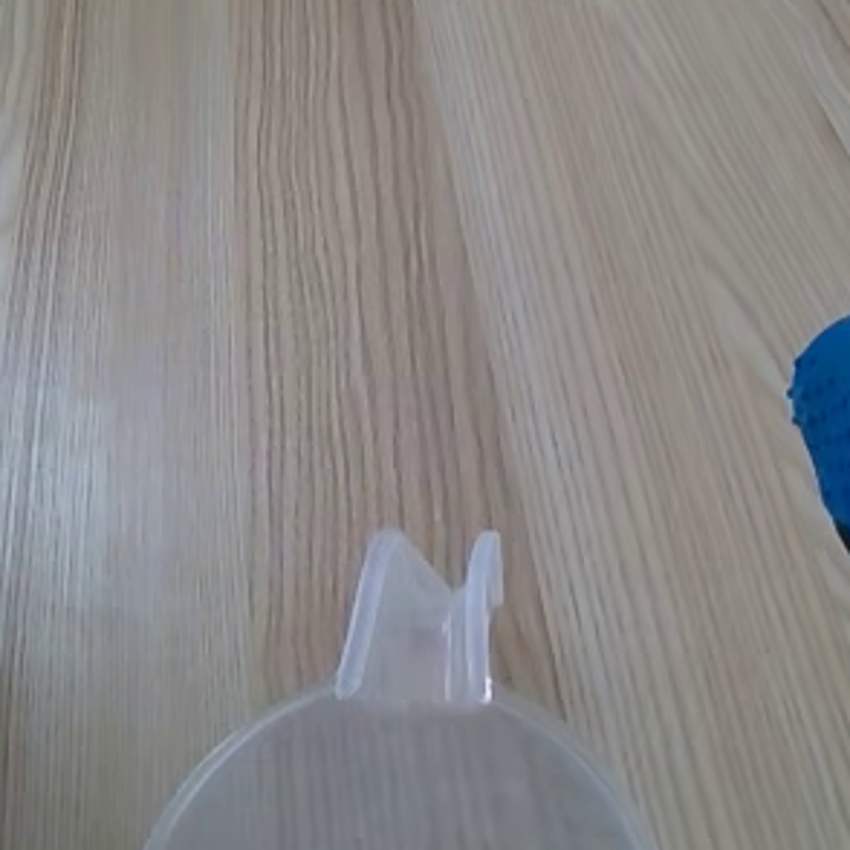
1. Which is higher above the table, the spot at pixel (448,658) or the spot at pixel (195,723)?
spot at pixel (448,658)
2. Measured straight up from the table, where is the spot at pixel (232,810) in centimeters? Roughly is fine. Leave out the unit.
8
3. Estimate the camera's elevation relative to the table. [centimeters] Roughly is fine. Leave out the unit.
29
